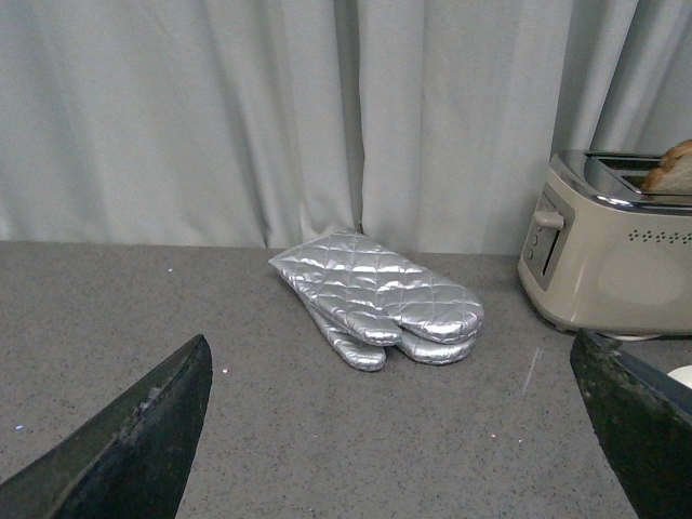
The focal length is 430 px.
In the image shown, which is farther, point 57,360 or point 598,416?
point 57,360

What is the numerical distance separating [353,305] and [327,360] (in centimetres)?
7.1

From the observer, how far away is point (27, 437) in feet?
1.281

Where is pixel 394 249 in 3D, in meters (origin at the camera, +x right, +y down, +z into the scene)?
(0.075, -0.026, 0.675)

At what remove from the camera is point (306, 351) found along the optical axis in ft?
1.633

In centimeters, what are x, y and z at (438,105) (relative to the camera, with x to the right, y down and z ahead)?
(12.3, -21.2, 56.9)

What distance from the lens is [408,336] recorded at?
0.489m

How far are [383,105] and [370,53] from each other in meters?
0.063

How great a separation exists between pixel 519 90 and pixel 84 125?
1.901ft

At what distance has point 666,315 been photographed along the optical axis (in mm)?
498

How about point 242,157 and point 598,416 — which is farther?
point 242,157

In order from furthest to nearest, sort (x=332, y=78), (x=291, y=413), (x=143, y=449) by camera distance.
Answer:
(x=332, y=78)
(x=291, y=413)
(x=143, y=449)

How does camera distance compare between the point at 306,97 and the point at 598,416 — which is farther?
the point at 306,97

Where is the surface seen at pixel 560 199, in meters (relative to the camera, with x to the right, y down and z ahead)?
(0.245, -0.076, 0.490)

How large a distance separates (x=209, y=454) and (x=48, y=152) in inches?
19.61

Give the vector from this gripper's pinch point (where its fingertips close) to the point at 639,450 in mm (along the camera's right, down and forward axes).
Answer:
(44, 15, -24)

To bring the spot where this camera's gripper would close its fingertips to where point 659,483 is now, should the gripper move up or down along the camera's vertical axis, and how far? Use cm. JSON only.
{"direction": "down", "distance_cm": 2.0}

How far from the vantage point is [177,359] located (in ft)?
0.282

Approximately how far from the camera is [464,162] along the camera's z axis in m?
0.610

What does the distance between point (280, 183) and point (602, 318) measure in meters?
0.458

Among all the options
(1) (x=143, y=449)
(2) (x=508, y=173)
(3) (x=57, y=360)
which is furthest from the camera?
(2) (x=508, y=173)

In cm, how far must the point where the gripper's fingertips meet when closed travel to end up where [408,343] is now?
39.6

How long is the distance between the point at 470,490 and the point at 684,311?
343 millimetres

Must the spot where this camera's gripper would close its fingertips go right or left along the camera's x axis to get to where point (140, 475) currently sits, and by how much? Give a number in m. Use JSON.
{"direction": "left", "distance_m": 0.044}

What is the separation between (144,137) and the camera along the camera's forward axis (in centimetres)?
59.1

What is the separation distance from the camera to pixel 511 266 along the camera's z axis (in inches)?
26.11

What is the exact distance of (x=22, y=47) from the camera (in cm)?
53.5
